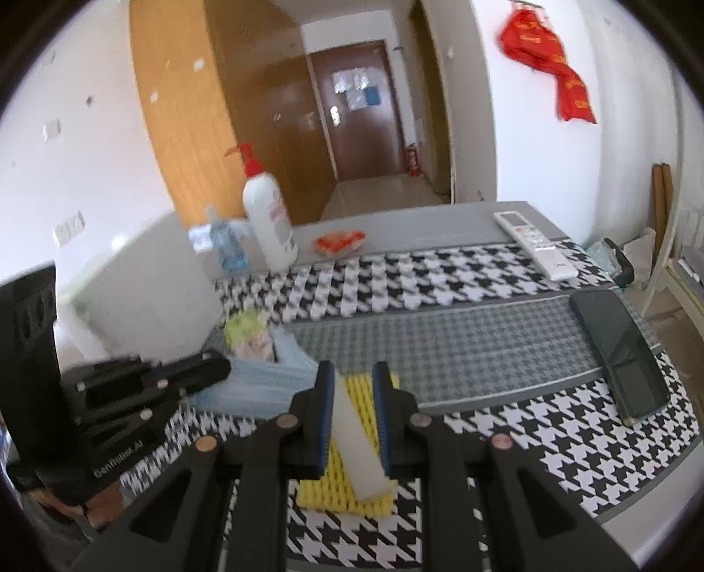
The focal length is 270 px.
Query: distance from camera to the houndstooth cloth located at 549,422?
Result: 149 millimetres
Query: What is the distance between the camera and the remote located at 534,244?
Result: 295 millimetres
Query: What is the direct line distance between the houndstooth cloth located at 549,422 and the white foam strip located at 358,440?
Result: 147 millimetres
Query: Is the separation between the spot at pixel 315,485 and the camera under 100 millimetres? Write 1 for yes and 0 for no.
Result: 0
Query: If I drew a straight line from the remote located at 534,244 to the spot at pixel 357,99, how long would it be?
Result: 3623 millimetres
